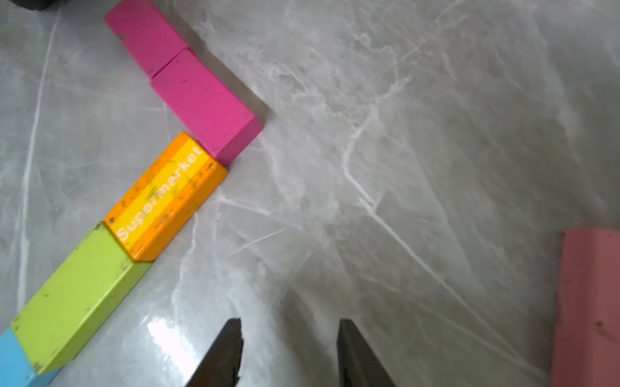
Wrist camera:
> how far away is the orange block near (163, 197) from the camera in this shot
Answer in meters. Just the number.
0.119
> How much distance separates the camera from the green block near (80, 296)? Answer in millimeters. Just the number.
111
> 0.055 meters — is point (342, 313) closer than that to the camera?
no
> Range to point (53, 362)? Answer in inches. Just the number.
4.3
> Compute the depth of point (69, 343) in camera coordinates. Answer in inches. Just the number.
4.3
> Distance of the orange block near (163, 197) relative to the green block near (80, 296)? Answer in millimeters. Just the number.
56
